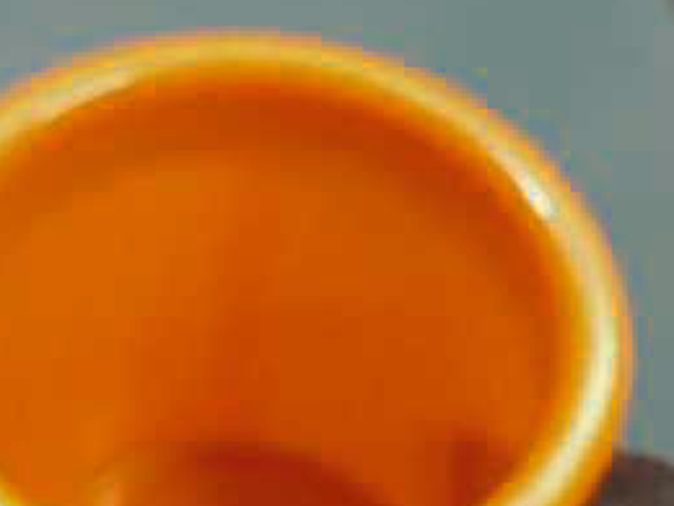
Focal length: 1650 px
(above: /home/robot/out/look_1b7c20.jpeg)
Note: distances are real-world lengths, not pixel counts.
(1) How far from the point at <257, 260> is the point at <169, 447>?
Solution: approx 2.4cm
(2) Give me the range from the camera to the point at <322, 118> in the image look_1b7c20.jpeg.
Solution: Around 12.9cm.
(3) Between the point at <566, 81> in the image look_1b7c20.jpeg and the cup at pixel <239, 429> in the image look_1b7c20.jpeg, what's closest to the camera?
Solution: The cup at pixel <239, 429> in the image look_1b7c20.jpeg.
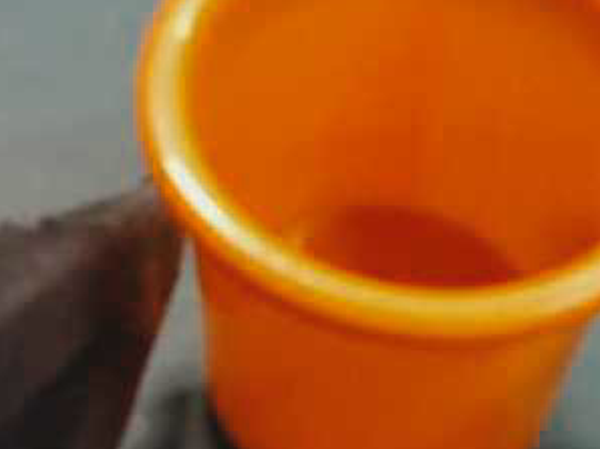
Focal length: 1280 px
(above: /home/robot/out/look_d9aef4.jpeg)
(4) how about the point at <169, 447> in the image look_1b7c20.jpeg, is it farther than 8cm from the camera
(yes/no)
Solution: Yes.
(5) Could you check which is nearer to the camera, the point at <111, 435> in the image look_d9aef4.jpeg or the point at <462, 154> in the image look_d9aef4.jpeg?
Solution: Should be the point at <111, 435> in the image look_d9aef4.jpeg.
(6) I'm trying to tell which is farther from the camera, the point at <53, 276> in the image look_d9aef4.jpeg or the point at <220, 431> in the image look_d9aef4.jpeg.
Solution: The point at <220, 431> in the image look_d9aef4.jpeg is the farther one.
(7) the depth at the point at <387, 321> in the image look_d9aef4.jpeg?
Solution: Close to 11.6cm.
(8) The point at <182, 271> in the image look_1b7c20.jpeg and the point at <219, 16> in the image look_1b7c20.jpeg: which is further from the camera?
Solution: The point at <219, 16> in the image look_1b7c20.jpeg sits farther back.
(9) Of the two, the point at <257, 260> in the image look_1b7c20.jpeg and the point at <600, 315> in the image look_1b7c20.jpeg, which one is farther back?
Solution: The point at <257, 260> in the image look_1b7c20.jpeg sits farther back.
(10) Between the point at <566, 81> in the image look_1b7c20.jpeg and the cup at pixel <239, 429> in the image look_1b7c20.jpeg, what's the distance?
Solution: Around 11.9cm, point to point.
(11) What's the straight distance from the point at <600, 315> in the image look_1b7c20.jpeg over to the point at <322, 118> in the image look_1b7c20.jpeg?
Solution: Around 2.7cm, point to point.
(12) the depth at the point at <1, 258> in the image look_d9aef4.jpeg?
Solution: The camera is 12.9cm from the point at <1, 258> in the image look_d9aef4.jpeg.
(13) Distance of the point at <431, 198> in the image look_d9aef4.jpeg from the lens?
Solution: Estimated at 18.2cm.
